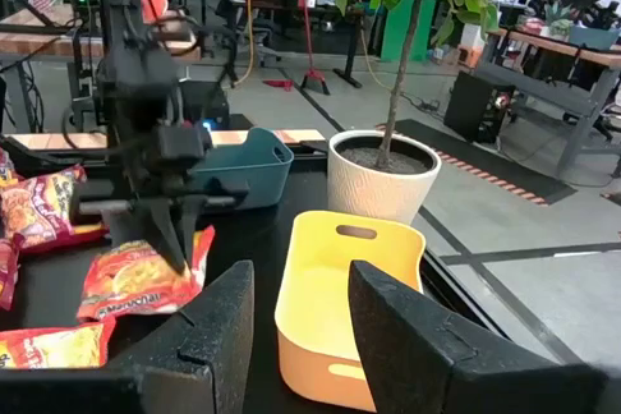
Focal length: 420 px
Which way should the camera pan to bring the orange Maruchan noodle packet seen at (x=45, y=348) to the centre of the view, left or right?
left
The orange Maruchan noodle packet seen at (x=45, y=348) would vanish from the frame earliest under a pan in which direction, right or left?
right
